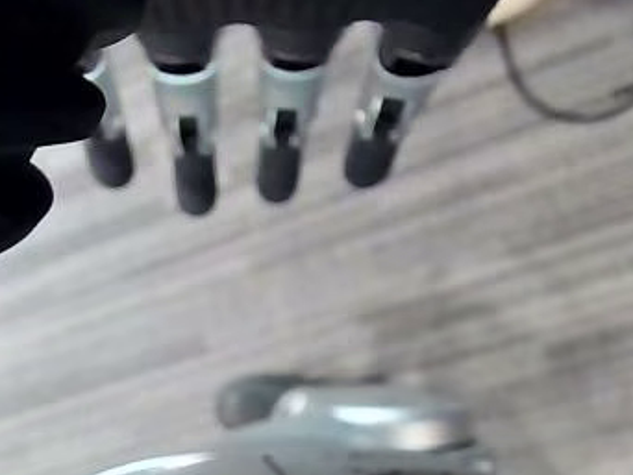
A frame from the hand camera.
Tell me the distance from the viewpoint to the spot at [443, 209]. 57cm.
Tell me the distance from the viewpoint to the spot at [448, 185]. 58cm.
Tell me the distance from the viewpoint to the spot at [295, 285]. 58cm.
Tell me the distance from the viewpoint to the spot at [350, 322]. 56cm.
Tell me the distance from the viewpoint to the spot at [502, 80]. 59cm.
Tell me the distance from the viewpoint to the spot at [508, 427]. 52cm.
